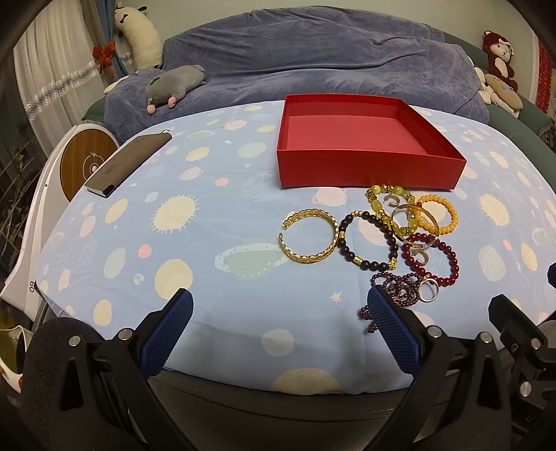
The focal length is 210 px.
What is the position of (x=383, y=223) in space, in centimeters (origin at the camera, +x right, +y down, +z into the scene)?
(10.5, -0.2, 19.6)

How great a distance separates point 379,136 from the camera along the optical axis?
0.315m

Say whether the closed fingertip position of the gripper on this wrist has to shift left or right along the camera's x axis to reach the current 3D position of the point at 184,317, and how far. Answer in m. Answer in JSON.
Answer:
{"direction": "left", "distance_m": 0.048}

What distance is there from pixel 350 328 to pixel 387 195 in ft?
0.505

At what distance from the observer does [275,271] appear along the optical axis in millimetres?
185

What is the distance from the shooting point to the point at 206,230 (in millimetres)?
225

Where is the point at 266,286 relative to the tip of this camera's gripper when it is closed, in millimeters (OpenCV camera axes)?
(-10, 17, 46)

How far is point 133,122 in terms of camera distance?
0.886 m

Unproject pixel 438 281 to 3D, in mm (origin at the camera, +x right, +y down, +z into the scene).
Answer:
(143, 51, 148)

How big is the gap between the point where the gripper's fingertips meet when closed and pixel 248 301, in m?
0.054

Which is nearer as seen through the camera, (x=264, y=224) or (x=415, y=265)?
(x=415, y=265)

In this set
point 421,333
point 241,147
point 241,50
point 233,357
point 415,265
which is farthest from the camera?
point 241,50

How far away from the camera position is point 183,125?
1.558 feet

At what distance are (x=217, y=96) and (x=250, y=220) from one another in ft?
2.979

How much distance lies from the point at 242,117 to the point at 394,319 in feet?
1.558

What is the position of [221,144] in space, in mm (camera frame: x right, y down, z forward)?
(-103, -146, 356)

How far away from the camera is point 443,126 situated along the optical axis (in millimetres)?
348

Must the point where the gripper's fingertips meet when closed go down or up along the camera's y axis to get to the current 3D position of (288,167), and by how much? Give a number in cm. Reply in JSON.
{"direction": "up", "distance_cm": 9.8}

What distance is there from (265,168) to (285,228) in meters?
0.111

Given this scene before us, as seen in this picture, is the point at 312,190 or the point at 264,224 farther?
the point at 312,190

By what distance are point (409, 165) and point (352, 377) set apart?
21.8cm

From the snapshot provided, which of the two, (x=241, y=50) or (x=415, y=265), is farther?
(x=241, y=50)

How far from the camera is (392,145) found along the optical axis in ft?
0.960

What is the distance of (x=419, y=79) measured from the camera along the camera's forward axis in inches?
30.25

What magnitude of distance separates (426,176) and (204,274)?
27.2 centimetres

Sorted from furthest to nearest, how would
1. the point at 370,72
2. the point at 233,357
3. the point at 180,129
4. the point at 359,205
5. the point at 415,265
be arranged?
the point at 370,72, the point at 180,129, the point at 359,205, the point at 415,265, the point at 233,357

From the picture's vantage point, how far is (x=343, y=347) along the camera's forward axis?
133 millimetres
